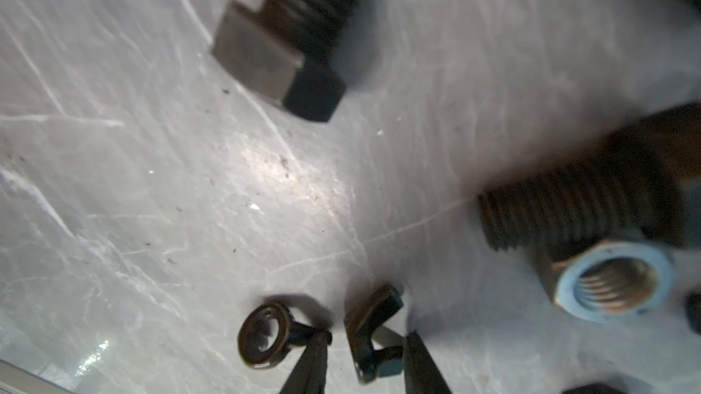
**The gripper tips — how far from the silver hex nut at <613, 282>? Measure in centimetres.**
roughly 7.5cm

